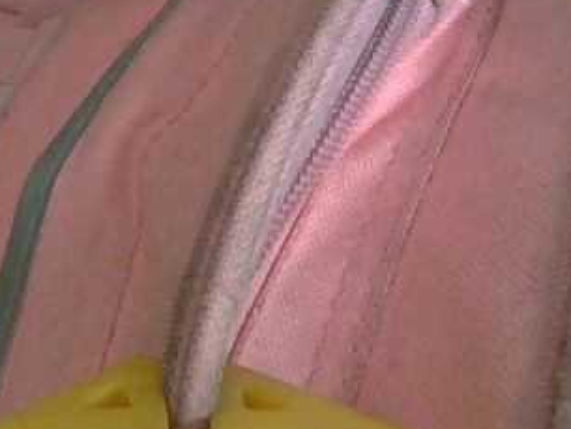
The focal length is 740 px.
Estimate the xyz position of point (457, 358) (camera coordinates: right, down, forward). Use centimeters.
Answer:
(2.4, 2.0, 11.2)

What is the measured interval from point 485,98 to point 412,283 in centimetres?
3.6

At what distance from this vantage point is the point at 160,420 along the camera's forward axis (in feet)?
0.249

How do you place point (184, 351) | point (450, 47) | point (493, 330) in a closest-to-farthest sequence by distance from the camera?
point (184, 351) → point (493, 330) → point (450, 47)

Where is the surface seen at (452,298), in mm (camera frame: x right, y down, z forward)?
(24, 12, 116)

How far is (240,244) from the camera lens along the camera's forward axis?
88mm

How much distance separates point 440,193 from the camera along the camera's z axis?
12.6cm

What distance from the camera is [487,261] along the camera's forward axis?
0.385 ft

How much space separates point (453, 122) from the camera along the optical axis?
131 mm

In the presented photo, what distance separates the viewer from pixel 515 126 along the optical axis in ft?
0.418

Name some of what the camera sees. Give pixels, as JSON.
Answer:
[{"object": "bag", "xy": [126, 145]}]

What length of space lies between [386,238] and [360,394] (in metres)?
0.025

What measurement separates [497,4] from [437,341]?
68mm

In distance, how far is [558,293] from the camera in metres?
0.110

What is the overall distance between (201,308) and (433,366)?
1.67 inches

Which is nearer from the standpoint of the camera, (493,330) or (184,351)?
(184,351)

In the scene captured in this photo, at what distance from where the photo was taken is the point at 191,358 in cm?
8.2

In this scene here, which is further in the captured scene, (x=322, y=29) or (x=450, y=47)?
(x=450, y=47)
